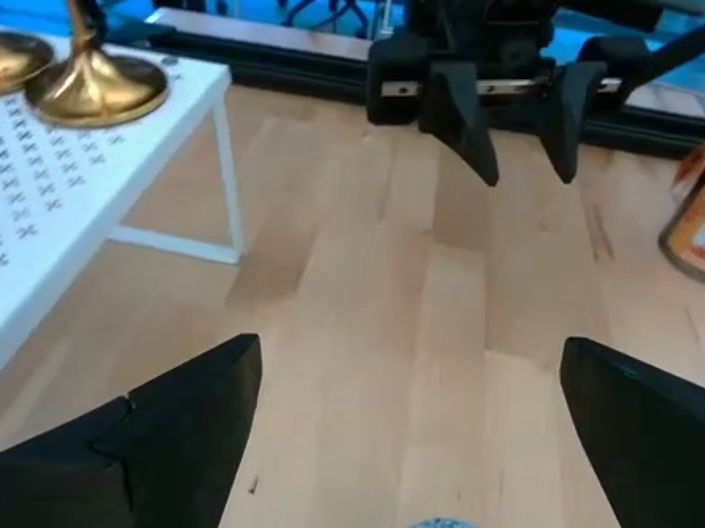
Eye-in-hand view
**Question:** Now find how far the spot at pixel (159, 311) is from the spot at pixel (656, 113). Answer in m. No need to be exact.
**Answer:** Somewhere around 0.58 meters.

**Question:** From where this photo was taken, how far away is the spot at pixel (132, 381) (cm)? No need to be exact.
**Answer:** 32 centimeters or so.

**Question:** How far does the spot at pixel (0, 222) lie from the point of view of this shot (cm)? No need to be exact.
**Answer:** Depth: 20 centimeters.

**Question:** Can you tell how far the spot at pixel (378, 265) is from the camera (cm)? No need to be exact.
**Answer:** Maybe 41 centimeters.

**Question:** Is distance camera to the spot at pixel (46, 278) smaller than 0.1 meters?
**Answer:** no

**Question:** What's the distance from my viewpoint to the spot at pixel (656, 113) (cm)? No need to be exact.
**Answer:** It's about 59 centimeters away.

